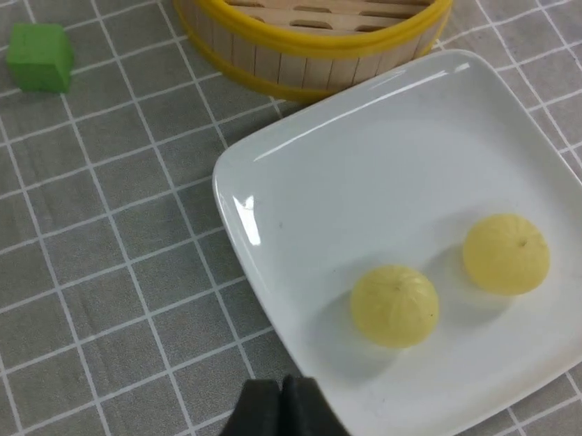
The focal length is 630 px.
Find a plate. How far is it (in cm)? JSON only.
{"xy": [363, 152], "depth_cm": 46.5}
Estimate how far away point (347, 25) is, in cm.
47.2
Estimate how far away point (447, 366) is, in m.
0.41
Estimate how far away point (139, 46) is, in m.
0.50
